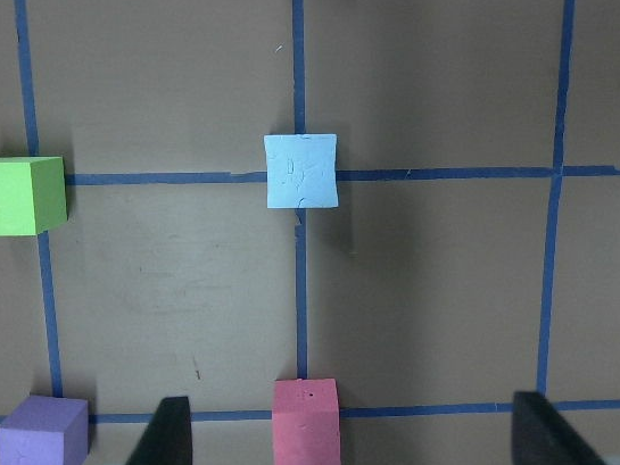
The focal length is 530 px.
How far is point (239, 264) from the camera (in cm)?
51.2
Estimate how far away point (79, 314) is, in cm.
51.9
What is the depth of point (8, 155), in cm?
48.2
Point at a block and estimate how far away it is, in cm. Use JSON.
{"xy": [9, 197], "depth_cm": 42.9}
